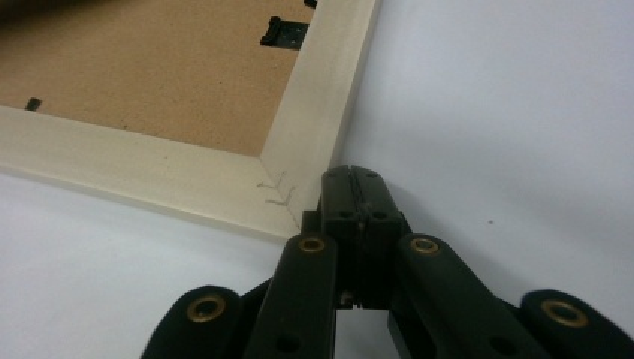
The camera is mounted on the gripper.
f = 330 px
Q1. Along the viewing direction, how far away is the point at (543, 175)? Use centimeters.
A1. 11.3 centimeters or so.

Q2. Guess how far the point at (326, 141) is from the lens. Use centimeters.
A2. Maybe 11.9 centimeters.

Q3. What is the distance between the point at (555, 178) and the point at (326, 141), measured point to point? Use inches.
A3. Roughly 3.2 inches.

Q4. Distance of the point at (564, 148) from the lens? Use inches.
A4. Its depth is about 4.6 inches.

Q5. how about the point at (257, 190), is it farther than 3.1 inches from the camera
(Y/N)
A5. Y

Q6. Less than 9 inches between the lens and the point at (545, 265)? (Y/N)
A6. Y

